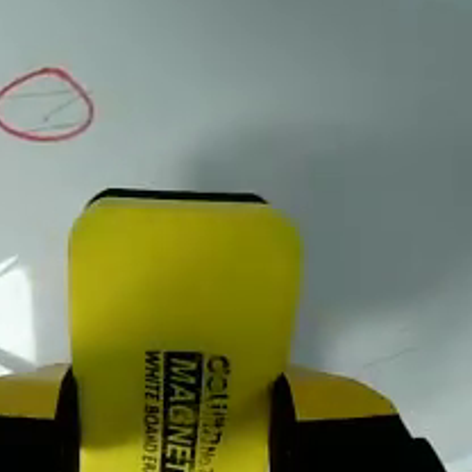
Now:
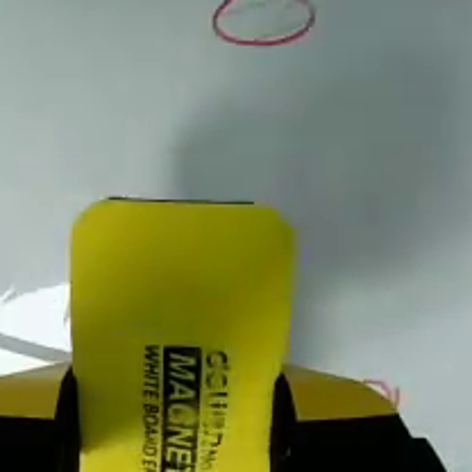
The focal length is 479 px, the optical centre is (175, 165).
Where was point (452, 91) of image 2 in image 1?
hidden
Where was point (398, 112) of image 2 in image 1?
hidden
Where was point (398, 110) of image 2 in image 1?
hidden
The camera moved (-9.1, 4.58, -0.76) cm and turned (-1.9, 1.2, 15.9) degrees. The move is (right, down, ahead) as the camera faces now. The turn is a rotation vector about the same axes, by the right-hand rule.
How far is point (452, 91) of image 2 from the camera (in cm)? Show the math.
In image 1: hidden, so can't triangulate
Estimated depth ≈ 16.8 cm
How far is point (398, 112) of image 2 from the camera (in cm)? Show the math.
In image 1: hidden, so can't triangulate
Estimated depth ≈ 16.8 cm
